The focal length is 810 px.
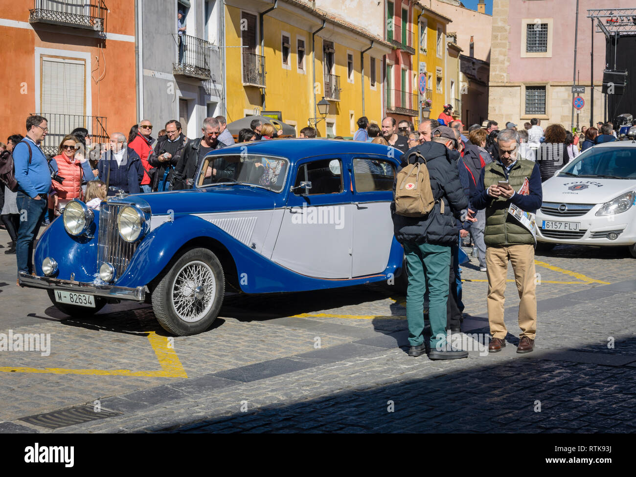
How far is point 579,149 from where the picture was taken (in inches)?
810

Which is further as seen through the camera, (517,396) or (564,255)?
(564,255)

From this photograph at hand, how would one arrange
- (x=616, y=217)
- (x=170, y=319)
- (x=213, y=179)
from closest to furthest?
(x=170, y=319) < (x=213, y=179) < (x=616, y=217)

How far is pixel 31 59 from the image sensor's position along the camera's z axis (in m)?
19.0

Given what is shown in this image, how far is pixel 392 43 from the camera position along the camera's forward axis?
43500 millimetres

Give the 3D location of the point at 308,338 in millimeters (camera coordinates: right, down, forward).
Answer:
(-85, 940, 7574)

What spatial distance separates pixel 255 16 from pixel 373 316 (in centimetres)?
2062

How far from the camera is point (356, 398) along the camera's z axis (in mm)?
5492

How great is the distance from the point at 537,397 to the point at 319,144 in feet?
14.3

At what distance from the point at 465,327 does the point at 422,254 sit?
1555 mm

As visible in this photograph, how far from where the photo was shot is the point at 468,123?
62.7 metres

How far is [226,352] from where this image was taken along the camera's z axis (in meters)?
7.05

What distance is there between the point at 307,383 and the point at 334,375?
32 centimetres

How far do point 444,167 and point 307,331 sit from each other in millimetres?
2257

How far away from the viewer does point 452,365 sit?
642 centimetres

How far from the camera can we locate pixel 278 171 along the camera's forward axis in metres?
8.49

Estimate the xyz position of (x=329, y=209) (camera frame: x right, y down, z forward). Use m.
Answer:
(0.13, -0.31, 8.67)

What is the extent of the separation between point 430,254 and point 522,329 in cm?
105

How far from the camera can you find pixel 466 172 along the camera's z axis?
9055 mm

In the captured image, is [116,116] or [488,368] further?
[116,116]

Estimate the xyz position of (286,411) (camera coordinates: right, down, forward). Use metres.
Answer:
(-0.20, 1.11, 5.20)
